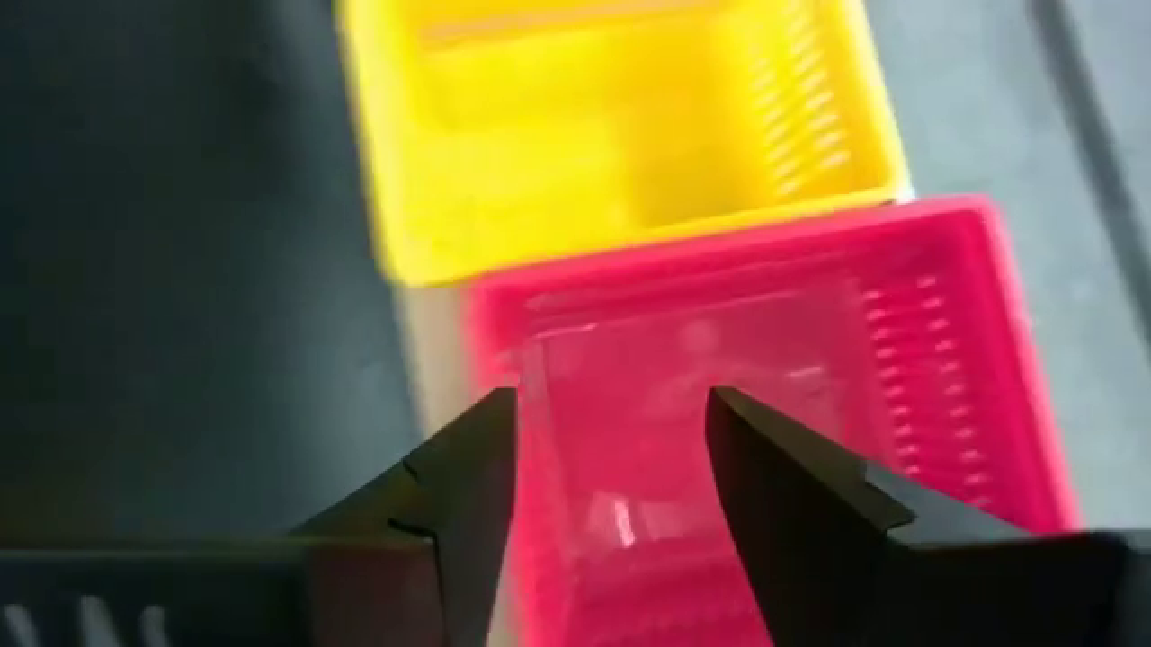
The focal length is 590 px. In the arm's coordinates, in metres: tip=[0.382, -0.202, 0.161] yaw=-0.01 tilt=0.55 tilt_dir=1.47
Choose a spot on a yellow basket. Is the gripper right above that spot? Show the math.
Yellow basket: pixel (585, 124)
Where the gripper would land: (586, 429)
Gap right in the image ~ 0.000 m
Gap up in the image ~ 0.124 m
Image right, in the arm's axes = (cos(yaw), sin(yaw)) = (cos(-0.01), sin(-0.01)) = (1.000, -0.010)
Image up, in the arm's axes = (-sin(yaw), cos(yaw)) = (0.010, 1.000)
Move = gap right * image right + gap up * image up = 0.000 * (1.000, -0.010) + 0.124 * (0.010, 1.000) = (0.001, 0.124) m
Target = tip + move = (0.382, -0.202) + (0.001, 0.124) = (0.383, -0.078) m
Length of the move = sqrt(0.001**2 + 0.124**2) = 0.124 m
Lined up (within 0.02 m)? 0.124 >= 0.02, so no
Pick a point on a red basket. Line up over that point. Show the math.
Red basket: pixel (846, 313)
Where the gripper would land: (586, 429)
Gap right in the image ~ 0.102 m
Gap up in the image ~ 0.044 m
Image right, in the arm's axes = (cos(yaw), sin(yaw)) = (cos(-0.01), sin(-0.01)) = (1.000, -0.010)
Image up, in the arm's axes = (-sin(yaw), cos(yaw)) = (0.010, 1.000)
Move = gap right * image right + gap up * image up = 0.102 * (1.000, -0.010) + 0.044 * (0.010, 1.000) = (0.102, 0.043) m
Target = tip + move = (0.382, -0.202) + (0.102, 0.043) = (0.484, -0.159) m
Length of the move = sqrt(0.102**2 + 0.043**2) = 0.111 m
Lined up before the move (within 0.02 m)? 0.111 >= 0.02, so no
